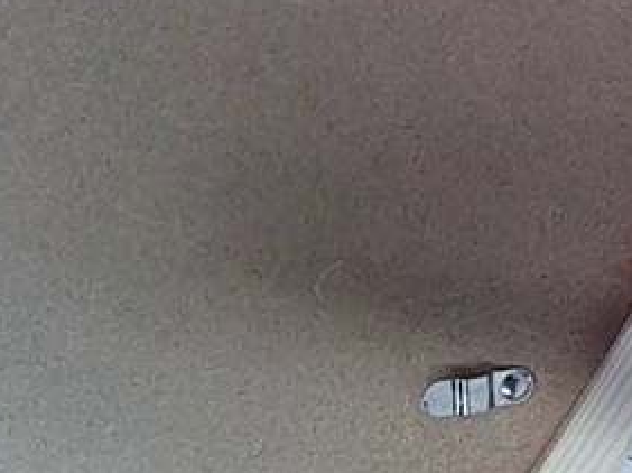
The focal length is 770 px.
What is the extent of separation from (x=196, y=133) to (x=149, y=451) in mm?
72

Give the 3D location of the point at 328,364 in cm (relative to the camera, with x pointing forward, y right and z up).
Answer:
(15.9, 0.3, -2.7)

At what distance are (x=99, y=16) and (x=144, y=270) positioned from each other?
0.059 meters

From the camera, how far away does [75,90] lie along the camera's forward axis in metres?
0.167

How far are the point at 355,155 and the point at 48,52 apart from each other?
76 millimetres

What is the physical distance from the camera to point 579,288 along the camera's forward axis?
0.150 meters

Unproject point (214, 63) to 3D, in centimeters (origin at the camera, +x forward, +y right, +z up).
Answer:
(16.2, -2.2, 3.7)

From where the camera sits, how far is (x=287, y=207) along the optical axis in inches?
6.30

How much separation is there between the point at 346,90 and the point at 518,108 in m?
0.036

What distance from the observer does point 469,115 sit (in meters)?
0.154

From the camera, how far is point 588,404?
151mm

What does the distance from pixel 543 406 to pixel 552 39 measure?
0.249 feet

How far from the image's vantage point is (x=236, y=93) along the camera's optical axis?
0.528ft

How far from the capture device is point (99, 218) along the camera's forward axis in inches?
6.54

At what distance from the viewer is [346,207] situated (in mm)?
158

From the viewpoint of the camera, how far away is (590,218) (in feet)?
0.491

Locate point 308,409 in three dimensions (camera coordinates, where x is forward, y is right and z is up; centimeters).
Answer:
(16.0, -0.1, -3.7)
